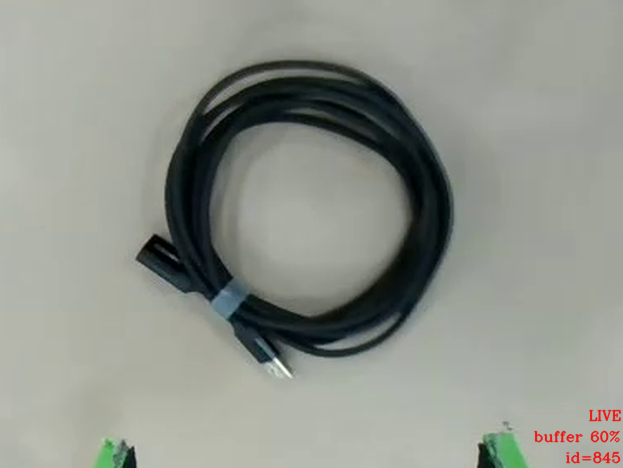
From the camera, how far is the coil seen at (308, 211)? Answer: Relative to the camera, the coil seen at (308, 211) sits at a depth of 30 centimeters.
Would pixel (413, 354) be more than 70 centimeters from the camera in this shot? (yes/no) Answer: no
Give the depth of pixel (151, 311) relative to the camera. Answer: Relative to the camera, pixel (151, 311) sits at a depth of 30 centimeters.
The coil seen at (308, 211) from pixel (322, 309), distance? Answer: The Euclidean distance from the coil seen at (308, 211) to pixel (322, 309) measures 5 centimeters.
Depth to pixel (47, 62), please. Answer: The camera is separated from pixel (47, 62) by 29 centimeters.
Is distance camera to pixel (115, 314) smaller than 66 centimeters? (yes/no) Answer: yes
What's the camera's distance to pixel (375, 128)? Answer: The image puts pixel (375, 128) at a depth of 29 centimeters.
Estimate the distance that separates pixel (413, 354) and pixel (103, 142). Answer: A string stretched from pixel (413, 354) to pixel (103, 142) would measure 19 centimeters.
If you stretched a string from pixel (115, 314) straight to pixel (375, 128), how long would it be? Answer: Between pixel (115, 314) and pixel (375, 128), the distance is 16 centimeters.
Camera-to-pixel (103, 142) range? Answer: The estimated depth of pixel (103, 142) from the camera is 29 centimeters.
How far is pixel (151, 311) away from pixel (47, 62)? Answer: The vector from pixel (151, 311) to pixel (47, 62) has a length of 14 centimeters.
